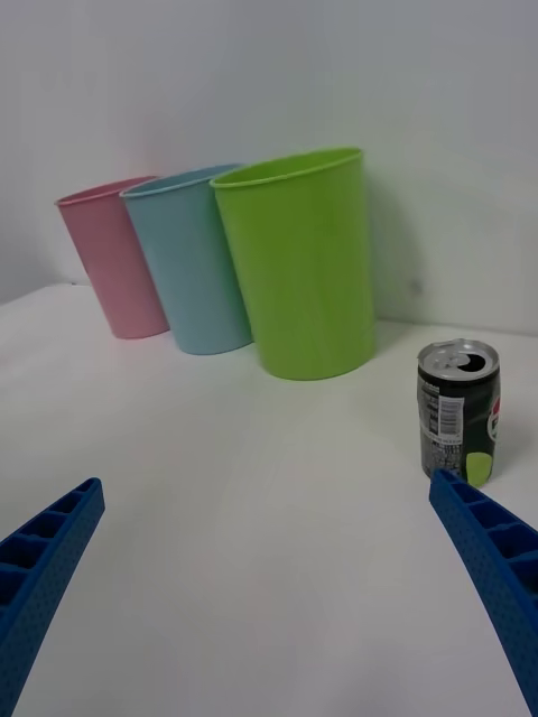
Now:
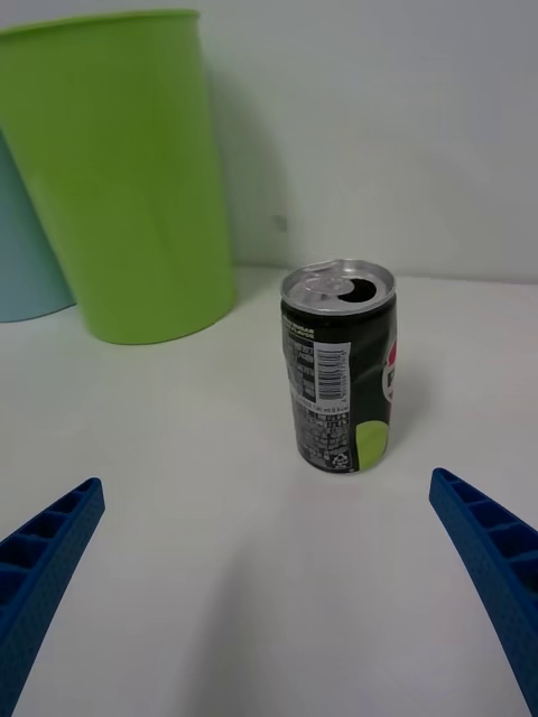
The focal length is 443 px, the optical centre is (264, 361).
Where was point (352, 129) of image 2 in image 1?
[482, 220]
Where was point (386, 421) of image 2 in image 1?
[490, 454]
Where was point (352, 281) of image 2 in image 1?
[468, 356]
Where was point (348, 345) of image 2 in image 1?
[462, 399]
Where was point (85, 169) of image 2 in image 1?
[281, 260]
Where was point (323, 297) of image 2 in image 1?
[447, 366]
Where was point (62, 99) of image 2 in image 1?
[273, 219]
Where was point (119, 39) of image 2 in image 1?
[315, 182]
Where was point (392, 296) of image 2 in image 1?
[496, 368]
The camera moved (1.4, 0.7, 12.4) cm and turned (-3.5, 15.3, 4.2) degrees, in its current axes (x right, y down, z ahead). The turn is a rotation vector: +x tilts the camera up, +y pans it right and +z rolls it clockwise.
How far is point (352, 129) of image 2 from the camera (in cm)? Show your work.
Same point in image 1: (482, 220)
Lens distortion: small
Corrected for the turn = (482, 220) rotated by (3.5, -15.3, -4.2) degrees = (342, 192)
Shift in y = 192 - 129 = 63 px
Pixels from centre = 192 - 361 = -169 px
Depth = (focal length * move down - pixels from centre * move ahead) / shift = (443 * 0.7 - (-169) * 12.4) / 63 = (310.1 - (-2095.6)) / 63 = 2405.7 / 63 = 38.2 cm
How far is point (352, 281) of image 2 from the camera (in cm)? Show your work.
Same point in image 1: (468, 356)
Lens distortion: small
Corrected for the turn = (468, 356) rotated by (3.5, -15.3, -4.2) degrees = (336, 321)
Shift in y = 321 - 281 = 40 px
Pixels from centre = 321 - 361 = -40 px
Depth = (focal length * move down - pixels from centre * move ahead) / shift = (443 * 0.7 - (-40) * 12.4) / 40 = (310.1 - (-496)) / 40 = 806.1 / 40 = 20.2 cm
